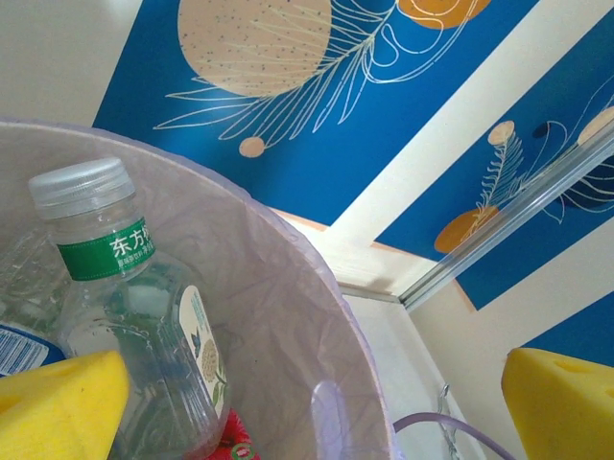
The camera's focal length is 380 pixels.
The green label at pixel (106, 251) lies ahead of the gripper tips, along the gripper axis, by 8.0 cm.
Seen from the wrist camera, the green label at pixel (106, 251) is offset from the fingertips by 9.4 cm left.
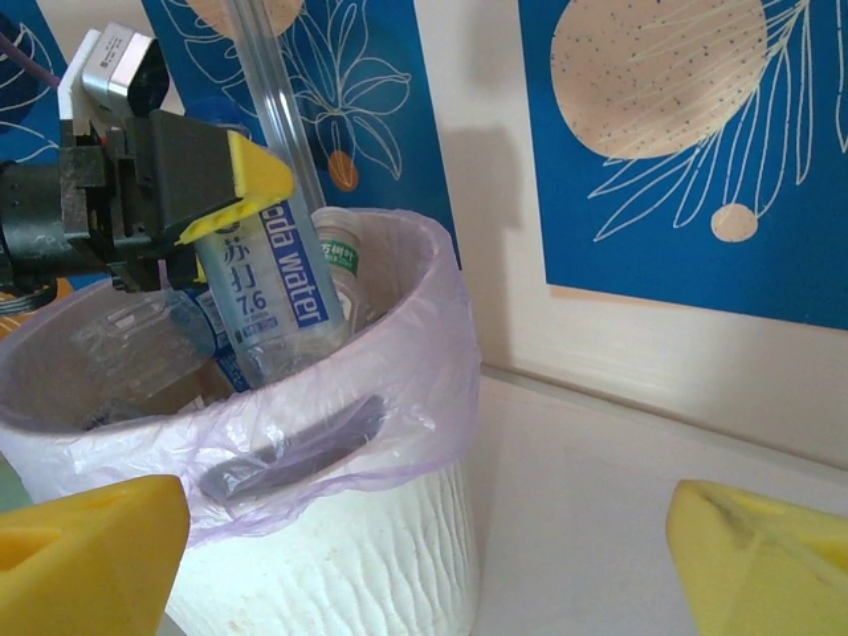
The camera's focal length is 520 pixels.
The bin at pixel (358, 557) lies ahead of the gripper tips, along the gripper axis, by 12.6 cm.
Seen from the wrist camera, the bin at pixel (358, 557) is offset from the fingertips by 3.7 cm left.
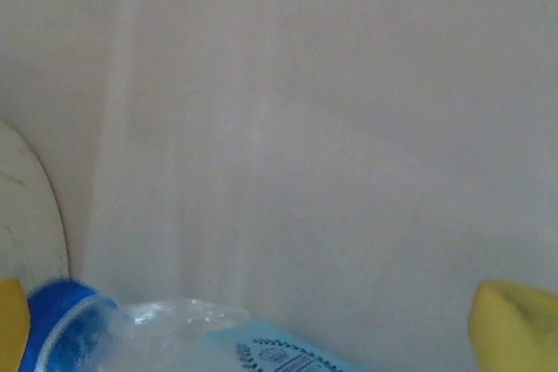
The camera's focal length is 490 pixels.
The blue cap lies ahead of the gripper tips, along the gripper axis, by 2.9 cm.
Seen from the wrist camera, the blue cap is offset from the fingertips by 5.4 cm left.
